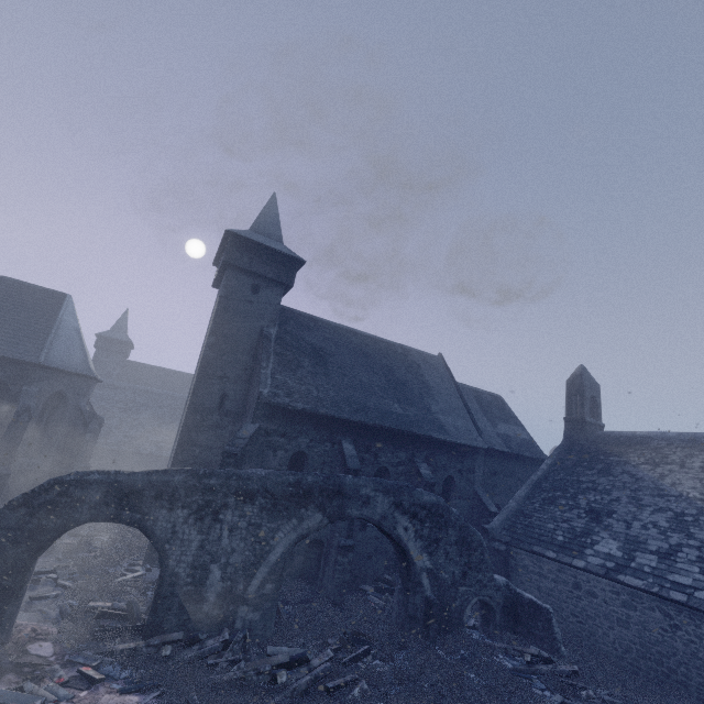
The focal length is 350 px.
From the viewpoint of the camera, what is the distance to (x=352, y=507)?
11523 mm

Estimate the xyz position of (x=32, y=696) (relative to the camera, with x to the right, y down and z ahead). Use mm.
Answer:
(-5904, 6372, 6504)

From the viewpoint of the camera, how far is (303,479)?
11117mm

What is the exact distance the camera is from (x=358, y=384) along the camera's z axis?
1875 cm

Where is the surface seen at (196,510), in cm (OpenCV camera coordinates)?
(-431, 440, 975)

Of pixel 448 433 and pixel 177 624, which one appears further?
pixel 448 433

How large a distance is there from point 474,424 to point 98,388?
35.9m

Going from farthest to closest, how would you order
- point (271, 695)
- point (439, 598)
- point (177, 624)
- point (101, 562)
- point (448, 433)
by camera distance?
point (448, 433), point (101, 562), point (439, 598), point (177, 624), point (271, 695)

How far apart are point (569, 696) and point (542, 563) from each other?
18.9 ft

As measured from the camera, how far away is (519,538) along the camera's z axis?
16344 mm

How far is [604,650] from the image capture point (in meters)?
12.5

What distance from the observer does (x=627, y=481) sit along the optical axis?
16172 millimetres

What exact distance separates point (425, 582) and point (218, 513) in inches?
290

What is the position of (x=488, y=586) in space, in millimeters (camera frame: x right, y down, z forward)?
(5033, 8632, 12938)

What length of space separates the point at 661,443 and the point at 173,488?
846 inches

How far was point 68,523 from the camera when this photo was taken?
8625mm

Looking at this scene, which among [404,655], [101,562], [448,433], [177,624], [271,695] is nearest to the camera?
[271,695]

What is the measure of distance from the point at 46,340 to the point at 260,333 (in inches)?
472

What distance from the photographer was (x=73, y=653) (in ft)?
27.6

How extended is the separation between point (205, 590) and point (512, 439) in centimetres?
1965

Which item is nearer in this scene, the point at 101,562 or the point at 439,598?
the point at 439,598

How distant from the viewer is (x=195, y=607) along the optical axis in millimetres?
9305

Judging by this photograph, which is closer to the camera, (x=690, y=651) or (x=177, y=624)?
(x=177, y=624)
